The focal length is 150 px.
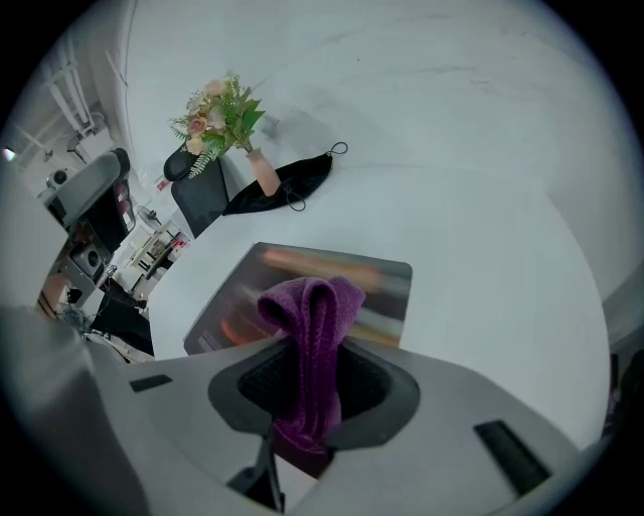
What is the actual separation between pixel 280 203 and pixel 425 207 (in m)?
0.289

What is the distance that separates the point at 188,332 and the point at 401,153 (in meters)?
0.537

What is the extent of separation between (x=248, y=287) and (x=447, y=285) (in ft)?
0.757

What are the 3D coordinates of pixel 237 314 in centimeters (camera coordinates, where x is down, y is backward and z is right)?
(6.9, -16.6, -10.1)

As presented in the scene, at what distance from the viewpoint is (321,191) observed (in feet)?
1.059

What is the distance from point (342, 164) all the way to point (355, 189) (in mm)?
160

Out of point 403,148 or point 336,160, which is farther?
point 336,160

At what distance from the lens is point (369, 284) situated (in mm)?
144

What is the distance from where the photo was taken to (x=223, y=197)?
64.0 centimetres

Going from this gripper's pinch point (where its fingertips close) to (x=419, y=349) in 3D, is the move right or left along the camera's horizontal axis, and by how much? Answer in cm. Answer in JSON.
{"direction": "right", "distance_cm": 8.4}

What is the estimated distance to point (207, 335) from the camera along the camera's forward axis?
0.157 m

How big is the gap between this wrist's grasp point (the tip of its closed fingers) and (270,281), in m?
0.101

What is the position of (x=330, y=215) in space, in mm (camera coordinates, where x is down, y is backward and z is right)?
(-73, -250, 16)

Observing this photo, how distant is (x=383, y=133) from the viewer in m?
0.273

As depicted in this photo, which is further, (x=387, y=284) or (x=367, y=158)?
(x=367, y=158)

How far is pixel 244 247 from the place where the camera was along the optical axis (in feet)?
0.889

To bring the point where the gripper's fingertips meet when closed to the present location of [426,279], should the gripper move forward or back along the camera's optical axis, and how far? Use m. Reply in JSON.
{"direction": "forward", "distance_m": 0.024}

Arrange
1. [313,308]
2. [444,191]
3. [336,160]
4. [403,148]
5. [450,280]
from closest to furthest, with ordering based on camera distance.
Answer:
[313,308] < [450,280] < [444,191] < [403,148] < [336,160]

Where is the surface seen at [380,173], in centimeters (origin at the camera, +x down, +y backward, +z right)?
(-19.2, -30.6, 13.6)

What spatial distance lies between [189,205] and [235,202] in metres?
0.592

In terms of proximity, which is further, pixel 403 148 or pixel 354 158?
pixel 354 158

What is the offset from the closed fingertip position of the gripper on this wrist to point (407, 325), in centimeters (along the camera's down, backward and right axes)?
(0.2, -0.5, 7.9)

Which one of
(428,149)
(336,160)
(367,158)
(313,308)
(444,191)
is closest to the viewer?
(313,308)

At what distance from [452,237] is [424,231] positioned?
0.118ft

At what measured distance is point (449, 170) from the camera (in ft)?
0.811

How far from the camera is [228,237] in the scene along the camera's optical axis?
1.080 feet

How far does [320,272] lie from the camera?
0.172m
